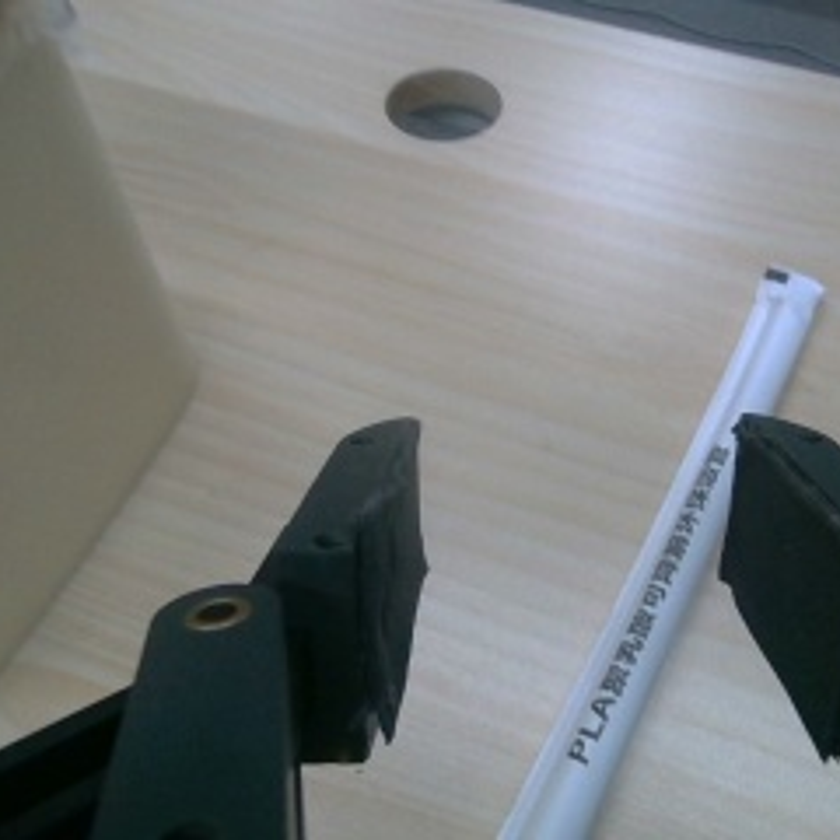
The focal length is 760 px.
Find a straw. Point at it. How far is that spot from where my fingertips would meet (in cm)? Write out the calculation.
Where the fingertips would meet: pixel (566, 464), depth ~ 11.2 cm
Straw: pixel (677, 561), depth ~ 21.6 cm
Ahead = object depth - fingertip depth = 21.6 - 11.2 = 10.4 cm
Right of the fingertips ~ 4.0 cm
Down from the fingertips ~ 3.4 cm
Distance = sqrt(ahead**2 + right**2 + down**2) = sqrt(10.4**2 + 4.0**2 + 3.4**2) = 11.6 cm
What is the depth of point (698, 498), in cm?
22.3
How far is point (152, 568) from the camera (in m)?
0.214
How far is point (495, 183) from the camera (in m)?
0.299
